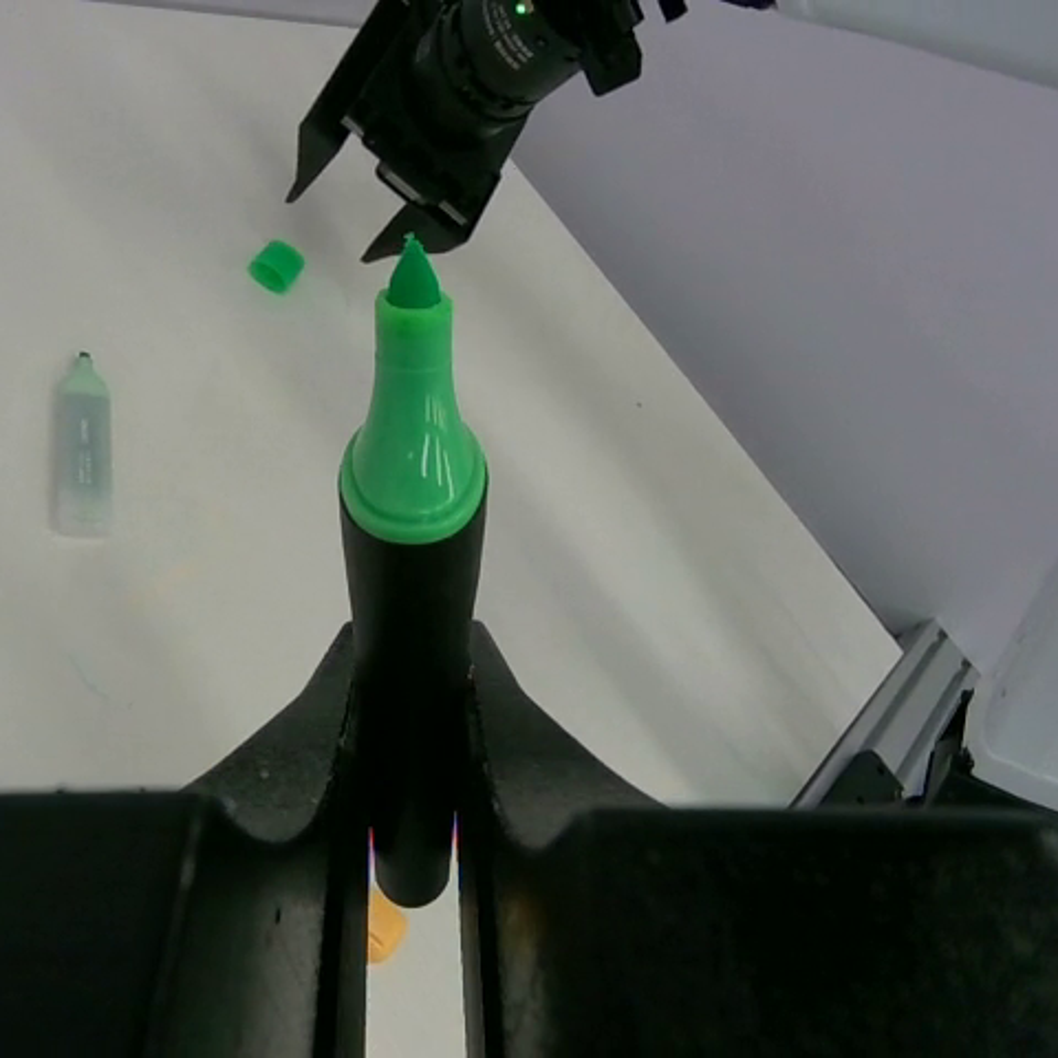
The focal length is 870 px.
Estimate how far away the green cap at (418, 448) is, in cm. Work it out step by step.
True span ≈ 2.5 cm
Endpoints: (399, 541), (450, 301)
Span in the image = sqrt((450 - 399)^2 + (541 - 301)^2) = 245 px
Distance from the camera = focal length * true span / span in the image = 870 * 2.5 / 245 = 8.9 cm
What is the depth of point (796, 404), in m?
0.74
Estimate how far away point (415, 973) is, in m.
0.36
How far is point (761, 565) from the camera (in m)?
0.64
